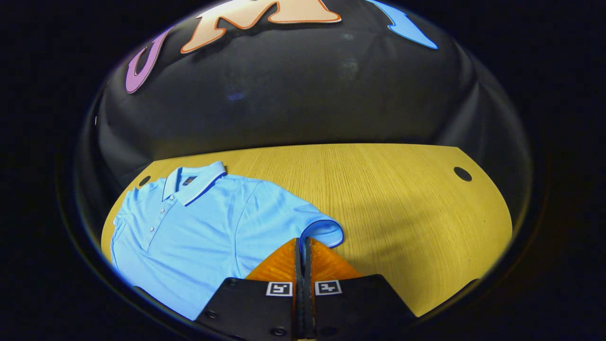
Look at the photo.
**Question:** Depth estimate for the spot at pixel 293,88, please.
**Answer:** approx. 25.9 cm

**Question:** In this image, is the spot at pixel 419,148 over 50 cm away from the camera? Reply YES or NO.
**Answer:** NO

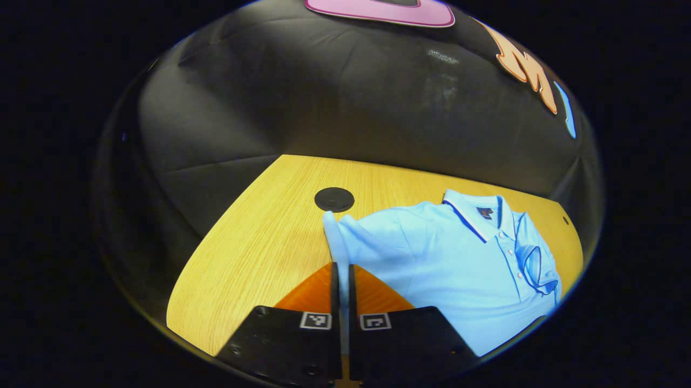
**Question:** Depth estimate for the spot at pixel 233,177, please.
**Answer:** approx. 29.3 cm

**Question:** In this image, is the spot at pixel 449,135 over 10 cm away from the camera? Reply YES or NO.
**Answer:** YES

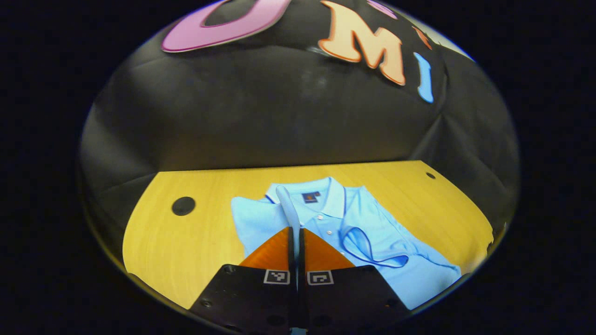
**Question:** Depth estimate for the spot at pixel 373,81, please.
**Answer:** approx. 27.5 cm

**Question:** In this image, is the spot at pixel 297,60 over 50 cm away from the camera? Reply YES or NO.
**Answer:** NO

